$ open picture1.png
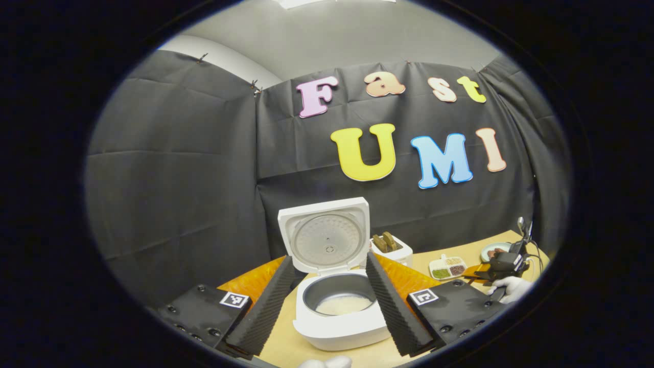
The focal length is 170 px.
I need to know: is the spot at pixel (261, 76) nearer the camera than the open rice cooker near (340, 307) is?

no

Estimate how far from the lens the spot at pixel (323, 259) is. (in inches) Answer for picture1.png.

18.9 inches

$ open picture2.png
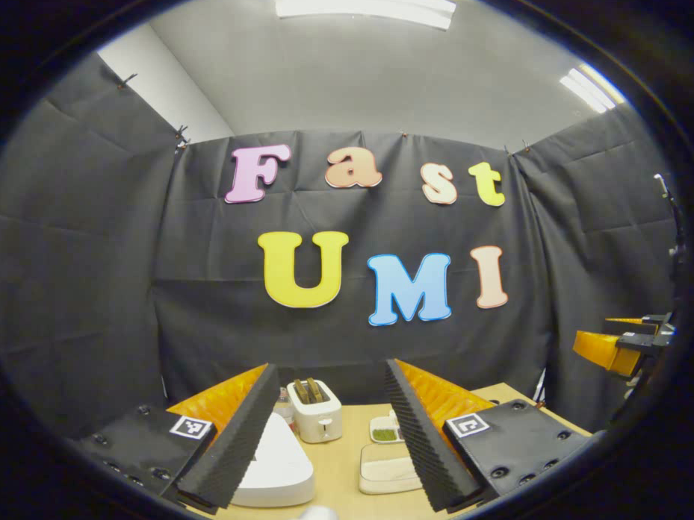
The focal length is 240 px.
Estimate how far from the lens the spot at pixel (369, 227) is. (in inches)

36.3 inches

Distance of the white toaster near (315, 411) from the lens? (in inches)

20.3 inches

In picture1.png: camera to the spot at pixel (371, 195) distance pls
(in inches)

34.1 inches

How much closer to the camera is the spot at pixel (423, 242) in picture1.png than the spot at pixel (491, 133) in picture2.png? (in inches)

48.6 inches

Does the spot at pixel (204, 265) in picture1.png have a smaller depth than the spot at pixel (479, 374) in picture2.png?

yes

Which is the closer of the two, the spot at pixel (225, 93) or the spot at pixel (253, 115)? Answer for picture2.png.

the spot at pixel (225, 93)

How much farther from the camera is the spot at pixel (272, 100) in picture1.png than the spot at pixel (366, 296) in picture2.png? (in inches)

5.7 inches

